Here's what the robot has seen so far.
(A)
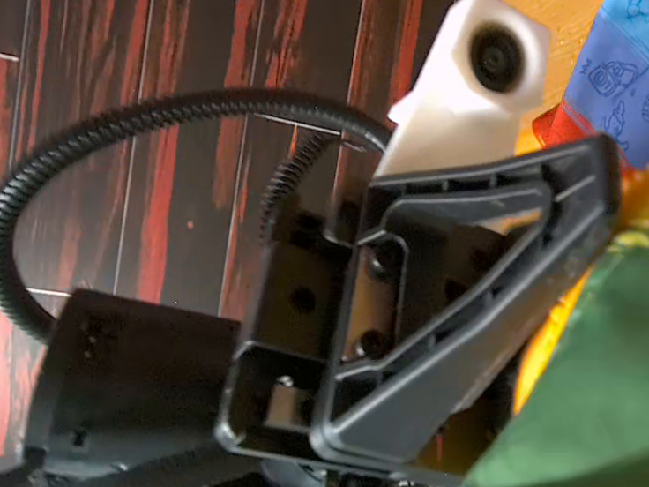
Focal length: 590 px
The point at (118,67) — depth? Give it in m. Looks like 0.734 m.
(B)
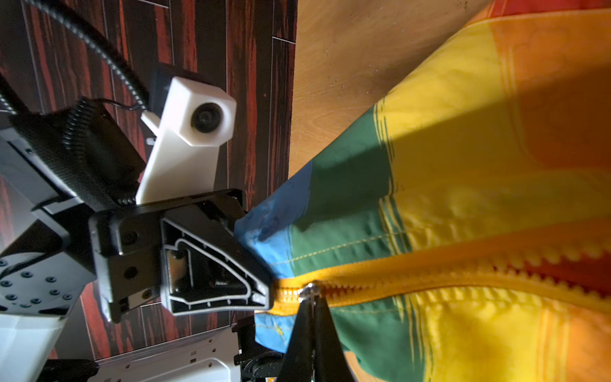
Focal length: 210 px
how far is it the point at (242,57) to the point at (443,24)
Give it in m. Close to 0.491 m.
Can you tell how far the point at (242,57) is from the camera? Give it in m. 0.539 m.
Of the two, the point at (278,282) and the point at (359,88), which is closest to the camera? The point at (278,282) sits closer.
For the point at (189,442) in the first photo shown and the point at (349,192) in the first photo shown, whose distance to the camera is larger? The point at (189,442) in the first photo shown is more distant.
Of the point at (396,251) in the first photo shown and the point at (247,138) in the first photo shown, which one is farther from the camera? The point at (247,138) in the first photo shown is deeper.
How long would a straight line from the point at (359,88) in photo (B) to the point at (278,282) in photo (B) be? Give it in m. I'd say 0.263 m.
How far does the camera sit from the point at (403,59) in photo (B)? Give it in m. The point at (403,59) in photo (B) sits about 0.220 m away.
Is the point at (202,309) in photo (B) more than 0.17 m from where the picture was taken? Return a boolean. False
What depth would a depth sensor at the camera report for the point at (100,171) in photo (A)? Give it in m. Around 0.744 m.
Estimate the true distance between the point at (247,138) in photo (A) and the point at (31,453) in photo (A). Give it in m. approx 0.571 m
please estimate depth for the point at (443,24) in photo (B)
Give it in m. I'd say 0.181 m.
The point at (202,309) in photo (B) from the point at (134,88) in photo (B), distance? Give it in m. Straight line: 0.135 m.
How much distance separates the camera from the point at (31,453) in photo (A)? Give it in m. Roughly 0.207 m from the viewpoint.
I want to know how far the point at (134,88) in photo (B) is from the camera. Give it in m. It's 0.133 m away.
